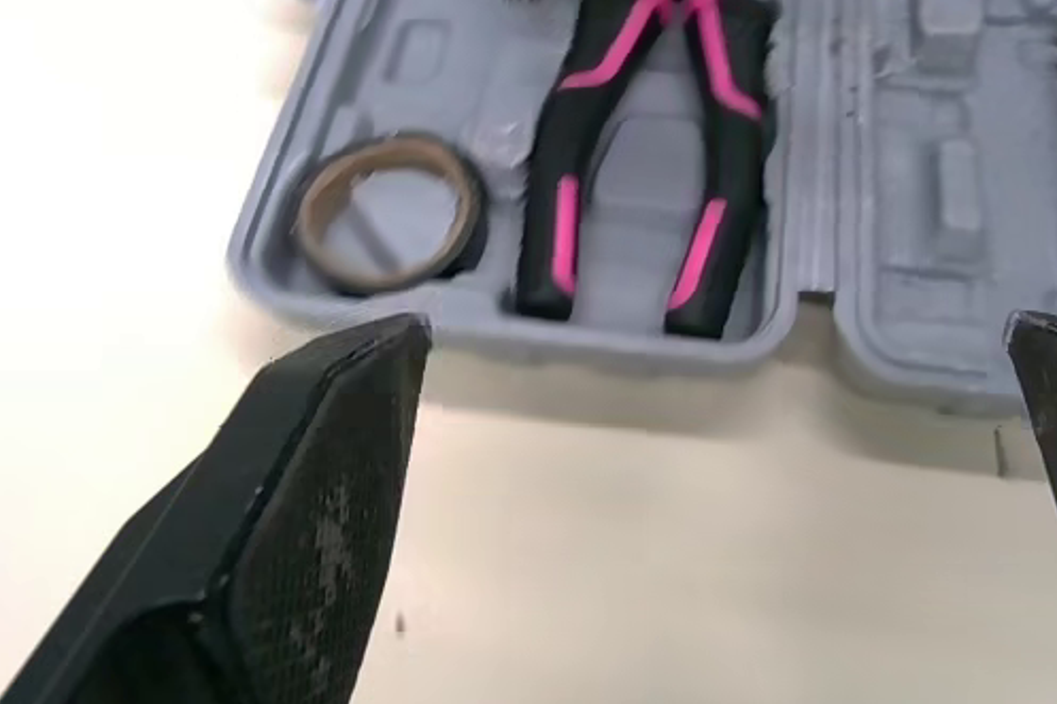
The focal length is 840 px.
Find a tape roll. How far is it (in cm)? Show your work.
Location: (407, 152)
Edge pixels: (297, 237), (485, 190)
Apparent size = √((485 - 297)² + (237 - 190)²) = 194 px
Real size ≈ 4.2 cm
Depth = focal length · real size / apparent size = 840 · 4.2 / 194 = 18.2 cm
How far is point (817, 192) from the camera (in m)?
0.184
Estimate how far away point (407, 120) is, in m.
0.206
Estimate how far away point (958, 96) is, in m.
0.216
